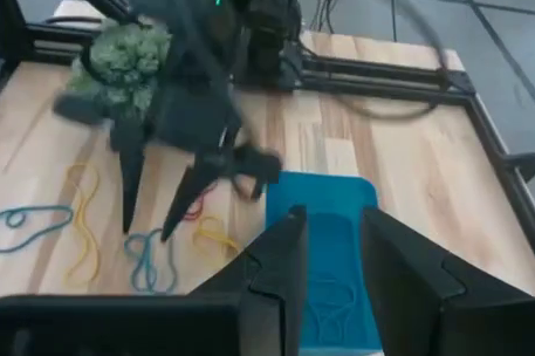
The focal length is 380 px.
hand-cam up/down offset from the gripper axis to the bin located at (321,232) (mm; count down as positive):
+195
